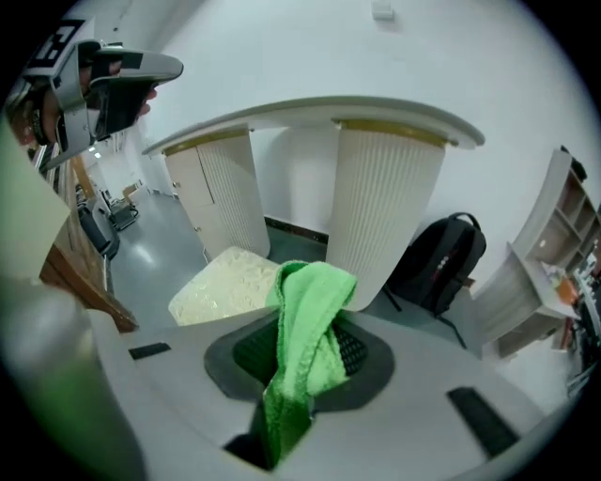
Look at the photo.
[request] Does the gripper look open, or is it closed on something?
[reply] closed on a green cloth
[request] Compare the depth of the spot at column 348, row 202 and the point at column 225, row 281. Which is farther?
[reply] The spot at column 348, row 202.
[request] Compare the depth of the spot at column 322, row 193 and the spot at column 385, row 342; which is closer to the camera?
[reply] The spot at column 385, row 342.
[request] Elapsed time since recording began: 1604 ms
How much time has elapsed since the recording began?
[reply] 1604 ms
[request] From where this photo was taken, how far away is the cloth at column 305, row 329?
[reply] 8.0 cm.
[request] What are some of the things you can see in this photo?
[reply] green cloth, backpack, white desk, shelves, wall
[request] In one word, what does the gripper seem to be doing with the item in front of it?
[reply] holding
